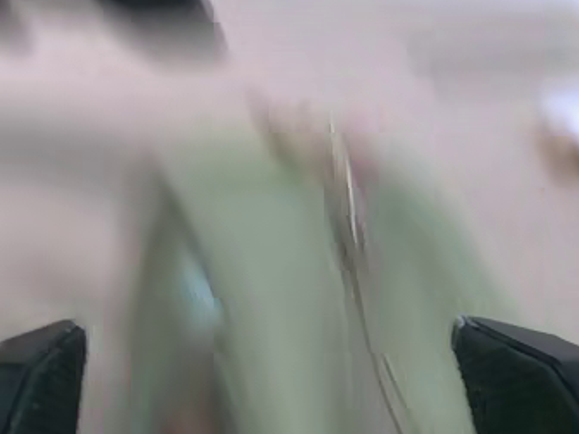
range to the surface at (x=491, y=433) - 94 mm
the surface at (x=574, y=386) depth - 77 mm
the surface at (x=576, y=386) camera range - 77 mm
